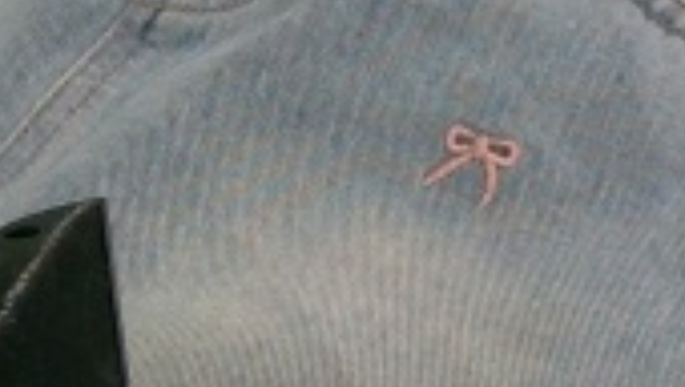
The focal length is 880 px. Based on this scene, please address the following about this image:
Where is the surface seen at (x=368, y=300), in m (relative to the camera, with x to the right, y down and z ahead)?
(0.005, 0.021, 0.171)

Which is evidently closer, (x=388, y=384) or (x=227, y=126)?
(x=388, y=384)

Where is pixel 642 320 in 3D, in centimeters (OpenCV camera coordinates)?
(5.8, 2.5, 16.6)

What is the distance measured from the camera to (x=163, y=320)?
17.2 cm

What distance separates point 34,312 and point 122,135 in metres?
0.11

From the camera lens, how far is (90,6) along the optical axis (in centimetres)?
22.6

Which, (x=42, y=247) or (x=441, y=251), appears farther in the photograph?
(x=441, y=251)

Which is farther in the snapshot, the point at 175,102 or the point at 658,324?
the point at 175,102

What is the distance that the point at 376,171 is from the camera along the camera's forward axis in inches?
7.35

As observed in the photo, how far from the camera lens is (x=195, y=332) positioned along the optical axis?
17.1 cm

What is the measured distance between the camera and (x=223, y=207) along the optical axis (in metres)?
0.18

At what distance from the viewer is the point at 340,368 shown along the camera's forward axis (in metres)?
0.16

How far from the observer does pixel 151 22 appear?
0.713 ft

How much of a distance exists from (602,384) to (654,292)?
0.078 ft

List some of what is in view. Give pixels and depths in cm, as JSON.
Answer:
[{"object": "denim", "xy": [352, 78], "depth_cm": 19.4}]

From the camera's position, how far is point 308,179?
0.614 feet

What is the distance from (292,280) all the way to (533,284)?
4.8cm

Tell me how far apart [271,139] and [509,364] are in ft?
0.23
